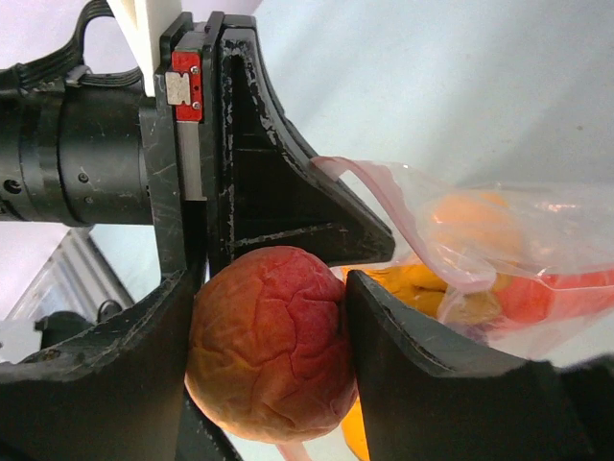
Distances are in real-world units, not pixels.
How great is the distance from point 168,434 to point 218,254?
76 millimetres

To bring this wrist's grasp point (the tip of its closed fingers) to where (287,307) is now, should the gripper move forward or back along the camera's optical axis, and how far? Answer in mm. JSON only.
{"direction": "back", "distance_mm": 28}

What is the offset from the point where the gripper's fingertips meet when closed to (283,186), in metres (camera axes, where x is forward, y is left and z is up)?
(0.018, -0.003, 0.035)

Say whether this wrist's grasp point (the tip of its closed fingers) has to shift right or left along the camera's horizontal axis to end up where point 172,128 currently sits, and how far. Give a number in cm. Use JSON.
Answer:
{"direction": "left", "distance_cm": 2.8}

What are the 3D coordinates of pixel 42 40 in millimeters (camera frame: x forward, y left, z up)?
(536, 364, 262)

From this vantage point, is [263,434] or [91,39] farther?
[91,39]

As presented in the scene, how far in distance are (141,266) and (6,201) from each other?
47.0cm

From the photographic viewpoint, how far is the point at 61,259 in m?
0.683

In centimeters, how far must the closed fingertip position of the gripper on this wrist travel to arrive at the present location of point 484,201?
31.0

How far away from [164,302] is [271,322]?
1.20 inches

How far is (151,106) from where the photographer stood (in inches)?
4.74

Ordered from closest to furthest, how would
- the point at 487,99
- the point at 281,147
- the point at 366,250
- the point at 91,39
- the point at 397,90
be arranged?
the point at 281,147 → the point at 366,250 → the point at 487,99 → the point at 397,90 → the point at 91,39

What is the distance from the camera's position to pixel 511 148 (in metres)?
0.413

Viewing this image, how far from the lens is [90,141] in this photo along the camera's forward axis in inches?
5.40

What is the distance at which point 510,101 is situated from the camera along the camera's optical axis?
431 mm

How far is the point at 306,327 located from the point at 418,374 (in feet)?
0.160

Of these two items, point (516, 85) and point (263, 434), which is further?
point (516, 85)

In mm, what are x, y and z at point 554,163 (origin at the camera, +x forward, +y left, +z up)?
(391, -223, 60)

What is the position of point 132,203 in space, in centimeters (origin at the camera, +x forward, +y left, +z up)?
(15.0, 6.6, 1.0)

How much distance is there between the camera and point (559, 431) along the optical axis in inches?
1.81

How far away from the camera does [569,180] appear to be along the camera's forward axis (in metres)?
0.381

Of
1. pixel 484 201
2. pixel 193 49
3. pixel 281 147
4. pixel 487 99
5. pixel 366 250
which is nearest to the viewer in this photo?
pixel 193 49

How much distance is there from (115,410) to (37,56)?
64.3 centimetres

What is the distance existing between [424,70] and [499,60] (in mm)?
77

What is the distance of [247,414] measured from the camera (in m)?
0.114

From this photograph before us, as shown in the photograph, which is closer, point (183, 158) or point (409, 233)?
point (183, 158)

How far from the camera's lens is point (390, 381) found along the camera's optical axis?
9.3 cm
